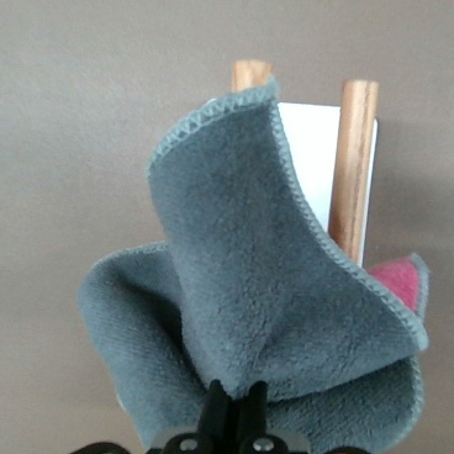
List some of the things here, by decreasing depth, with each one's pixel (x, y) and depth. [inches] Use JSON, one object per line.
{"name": "pink cloth", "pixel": [401, 275], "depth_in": 8.3}
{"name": "wooden stick", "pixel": [359, 98], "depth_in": 7.7}
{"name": "wooden stick", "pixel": [249, 73], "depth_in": 6.6}

